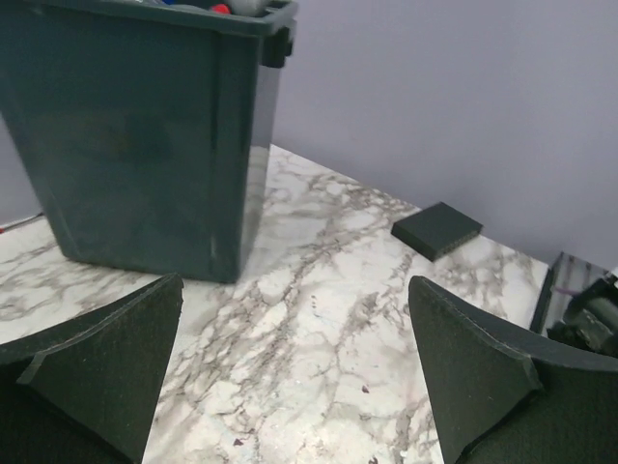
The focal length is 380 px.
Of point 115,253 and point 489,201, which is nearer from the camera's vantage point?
point 115,253

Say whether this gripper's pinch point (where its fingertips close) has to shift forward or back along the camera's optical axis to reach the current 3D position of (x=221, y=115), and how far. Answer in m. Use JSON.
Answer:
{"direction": "forward", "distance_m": 0.233}

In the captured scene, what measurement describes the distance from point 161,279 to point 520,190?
0.731m

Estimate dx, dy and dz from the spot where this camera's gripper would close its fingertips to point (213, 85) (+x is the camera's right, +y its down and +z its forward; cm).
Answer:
(-8.8, -16.4, 21.3)

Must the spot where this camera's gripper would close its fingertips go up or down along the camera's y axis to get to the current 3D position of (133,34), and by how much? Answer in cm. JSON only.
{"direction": "up", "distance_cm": 20.0}

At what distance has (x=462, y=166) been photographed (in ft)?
2.459

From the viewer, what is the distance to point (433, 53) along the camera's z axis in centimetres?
69.5

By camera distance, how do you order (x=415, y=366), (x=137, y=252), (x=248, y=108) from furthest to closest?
1. (x=137, y=252)
2. (x=415, y=366)
3. (x=248, y=108)

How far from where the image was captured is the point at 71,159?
16.69 inches

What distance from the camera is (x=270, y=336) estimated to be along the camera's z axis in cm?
48.2

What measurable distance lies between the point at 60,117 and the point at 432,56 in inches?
24.10

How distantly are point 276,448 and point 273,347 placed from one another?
0.121 metres

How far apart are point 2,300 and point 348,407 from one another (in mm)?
448

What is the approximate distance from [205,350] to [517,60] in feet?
2.165

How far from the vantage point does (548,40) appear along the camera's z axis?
1.934 ft

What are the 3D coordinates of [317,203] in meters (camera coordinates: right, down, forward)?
(0.010, -0.067, 0.764)

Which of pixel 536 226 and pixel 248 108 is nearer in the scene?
pixel 248 108

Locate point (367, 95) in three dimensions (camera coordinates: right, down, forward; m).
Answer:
(0.117, -0.301, 0.804)

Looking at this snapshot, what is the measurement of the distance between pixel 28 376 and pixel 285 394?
0.383m

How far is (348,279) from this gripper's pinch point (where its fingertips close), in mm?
446

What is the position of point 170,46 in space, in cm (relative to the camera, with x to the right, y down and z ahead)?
(-12.9, -17.2, 34.0)

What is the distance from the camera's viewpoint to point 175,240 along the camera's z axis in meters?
0.488

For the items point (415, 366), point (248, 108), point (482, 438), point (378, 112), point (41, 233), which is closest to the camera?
point (482, 438)

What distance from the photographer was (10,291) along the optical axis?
48.5 cm

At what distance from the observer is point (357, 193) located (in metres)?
0.818

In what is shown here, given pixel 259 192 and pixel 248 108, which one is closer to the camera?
pixel 248 108

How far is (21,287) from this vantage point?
49.2 centimetres
